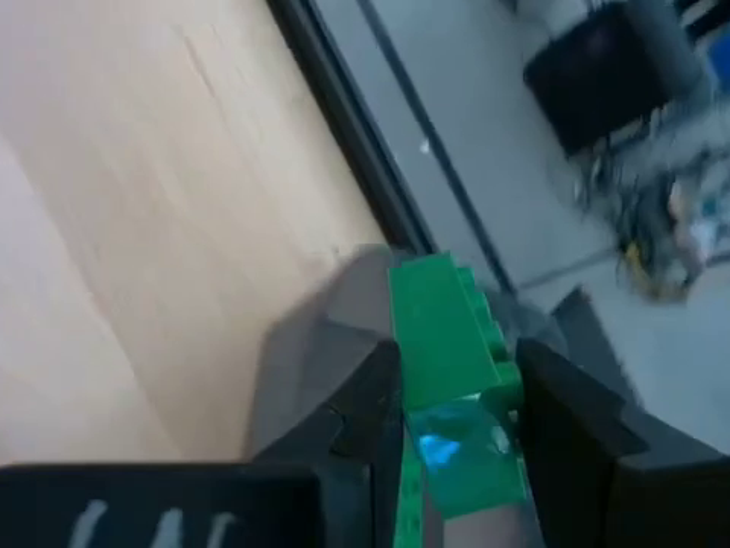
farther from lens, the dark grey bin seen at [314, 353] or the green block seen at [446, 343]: the dark grey bin
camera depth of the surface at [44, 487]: 3.7 cm
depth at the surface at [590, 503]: 6.0 cm
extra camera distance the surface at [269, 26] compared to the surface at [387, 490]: 21.5 cm
